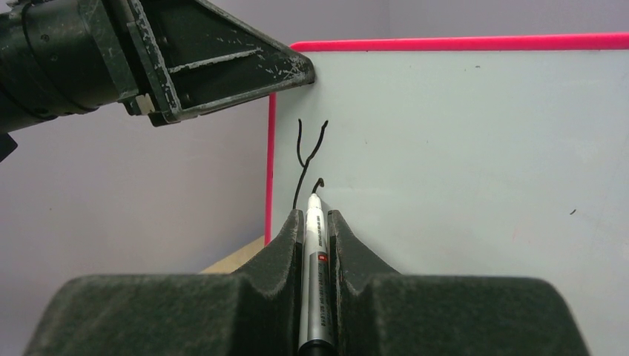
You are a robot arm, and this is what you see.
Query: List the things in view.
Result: Whiteboard with pink edging, marker, black marks, gripper fingers, dark mechanical arm or gripper, grey wall
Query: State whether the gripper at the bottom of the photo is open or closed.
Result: Closed on an object
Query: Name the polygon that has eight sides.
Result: Octagon
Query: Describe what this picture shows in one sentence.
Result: A gripper holds a silver-white marker against a pink-edged whiteboard with black marks on it, while a dark mechanical arm or gripper touches the board's upper left corner.
Query: Find the distance between the point at (x=412, y=259) and the camera.
Result: approximately 18.3 cm
Query: How far off is the silver-white marker at (x=314, y=245) from whoever took this picture?
Result: approximately 11.5 cm
